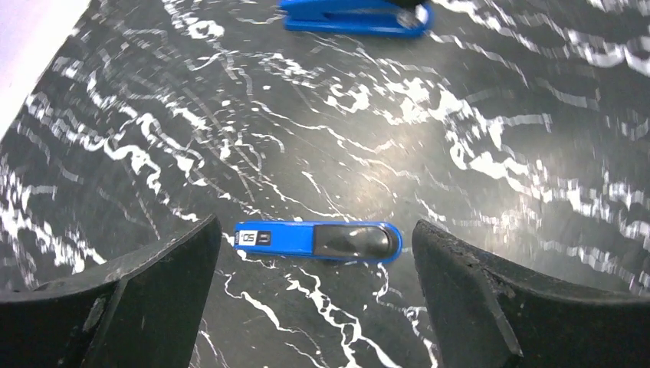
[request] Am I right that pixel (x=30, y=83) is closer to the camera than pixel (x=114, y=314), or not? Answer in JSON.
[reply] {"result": false}
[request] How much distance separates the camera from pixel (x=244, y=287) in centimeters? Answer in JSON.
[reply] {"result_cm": 32.8}
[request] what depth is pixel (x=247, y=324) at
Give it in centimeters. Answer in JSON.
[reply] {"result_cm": 32.2}
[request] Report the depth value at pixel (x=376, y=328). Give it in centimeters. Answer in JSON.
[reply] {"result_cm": 29.7}
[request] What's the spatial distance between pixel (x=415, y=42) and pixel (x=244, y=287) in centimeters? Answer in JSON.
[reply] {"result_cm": 29.6}
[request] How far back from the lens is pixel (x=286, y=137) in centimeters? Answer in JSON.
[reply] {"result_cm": 34.2}
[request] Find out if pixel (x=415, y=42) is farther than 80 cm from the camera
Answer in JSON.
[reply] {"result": false}
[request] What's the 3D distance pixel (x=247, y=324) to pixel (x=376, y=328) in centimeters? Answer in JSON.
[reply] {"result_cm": 12.5}
